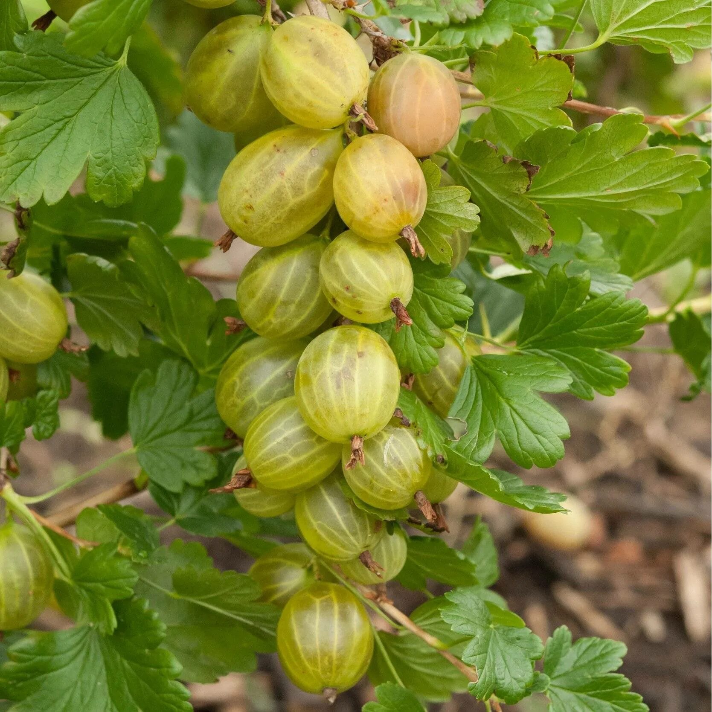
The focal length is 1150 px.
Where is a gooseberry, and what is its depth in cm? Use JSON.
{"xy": [280, 185], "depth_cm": 20.2}
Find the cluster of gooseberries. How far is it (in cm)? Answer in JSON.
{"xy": [326, 309], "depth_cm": 21.8}
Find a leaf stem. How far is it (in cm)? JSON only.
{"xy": [77, 478], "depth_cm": 24.8}
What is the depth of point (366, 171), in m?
0.194
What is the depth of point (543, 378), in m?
0.221
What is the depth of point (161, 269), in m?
0.238
